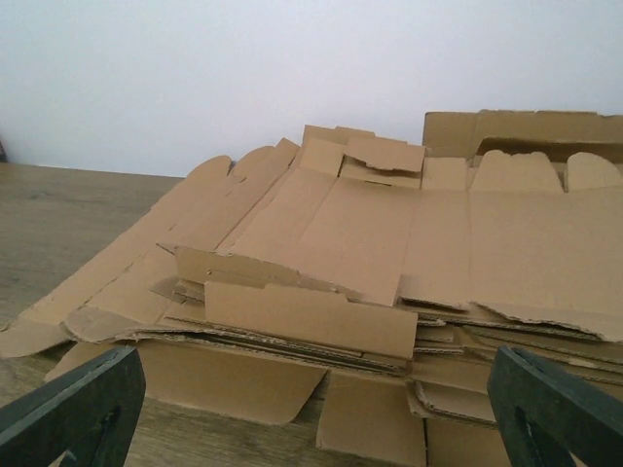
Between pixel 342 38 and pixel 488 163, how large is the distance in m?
0.209

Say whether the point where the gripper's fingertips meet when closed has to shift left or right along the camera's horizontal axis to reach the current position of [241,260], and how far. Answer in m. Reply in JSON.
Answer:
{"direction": "left", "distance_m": 0.044}

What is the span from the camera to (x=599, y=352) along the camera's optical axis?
8.28 inches

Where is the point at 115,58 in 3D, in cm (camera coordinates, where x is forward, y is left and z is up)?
(49.0, 25.3, 22.7)

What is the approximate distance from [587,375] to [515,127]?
289 millimetres

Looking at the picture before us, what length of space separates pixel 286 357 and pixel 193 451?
0.071 m

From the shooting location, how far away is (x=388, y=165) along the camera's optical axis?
404 mm

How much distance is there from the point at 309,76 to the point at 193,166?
0.706 ft

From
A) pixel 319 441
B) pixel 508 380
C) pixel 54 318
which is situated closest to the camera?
pixel 508 380

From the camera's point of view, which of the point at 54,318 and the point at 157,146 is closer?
the point at 54,318

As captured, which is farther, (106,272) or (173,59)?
(173,59)

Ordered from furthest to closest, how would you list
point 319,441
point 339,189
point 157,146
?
point 157,146 > point 339,189 > point 319,441

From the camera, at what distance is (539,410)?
0.074 metres

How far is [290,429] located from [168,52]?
0.454 m

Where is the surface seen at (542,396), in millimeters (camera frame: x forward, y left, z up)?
(73, -45, -32)

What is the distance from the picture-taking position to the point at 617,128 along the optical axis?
0.396 m

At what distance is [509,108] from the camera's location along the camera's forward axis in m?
0.418

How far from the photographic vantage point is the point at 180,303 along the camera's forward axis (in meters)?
0.292

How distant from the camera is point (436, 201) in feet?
1.240

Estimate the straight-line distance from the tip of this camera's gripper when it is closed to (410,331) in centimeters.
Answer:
12.4

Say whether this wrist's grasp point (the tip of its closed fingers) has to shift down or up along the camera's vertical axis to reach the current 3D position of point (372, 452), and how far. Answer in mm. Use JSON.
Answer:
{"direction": "down", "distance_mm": 76}

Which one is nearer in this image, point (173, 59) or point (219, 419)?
point (219, 419)

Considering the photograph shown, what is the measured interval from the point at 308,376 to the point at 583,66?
0.410m

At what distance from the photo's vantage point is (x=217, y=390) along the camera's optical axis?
0.217 metres

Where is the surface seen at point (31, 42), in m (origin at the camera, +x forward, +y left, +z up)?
(0.506, 0.374, 0.257)

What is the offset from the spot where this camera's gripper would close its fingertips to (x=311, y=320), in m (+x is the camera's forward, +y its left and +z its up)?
(0.123, 0.001, -0.016)

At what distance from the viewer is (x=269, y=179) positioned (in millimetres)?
398
